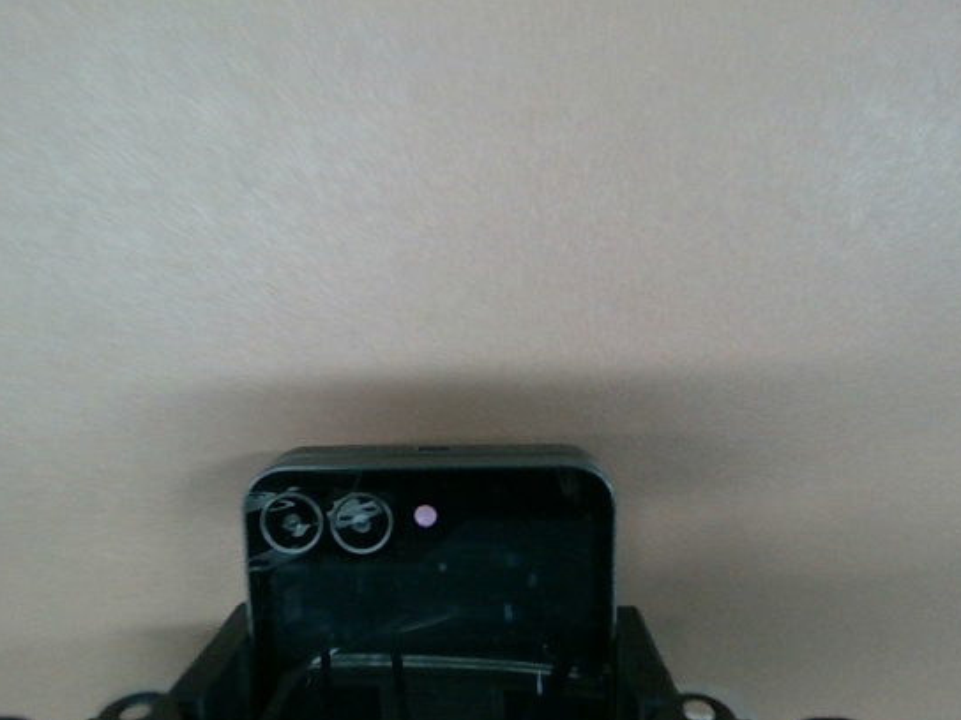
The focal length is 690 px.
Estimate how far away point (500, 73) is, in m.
0.154
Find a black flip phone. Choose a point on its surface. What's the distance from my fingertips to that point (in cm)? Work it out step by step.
Where the fingertips would meet: at (437, 631), depth ≈ 16.4 cm
Black flip phone: at (433, 607), depth ≈ 13.1 cm
Forward = object depth − fingertip depth = 13.1 − 16.4 = -3.3 cm
Right of the fingertips ≈ 0.1 cm
Down from the fingertips ≈ -1.7 cm
Distance = √(forward² + right² + down²) = √((-3.3)² + 0.1² + (-1.7)²) = 3.7 cm
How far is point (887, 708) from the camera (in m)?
0.183
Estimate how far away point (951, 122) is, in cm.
16.7
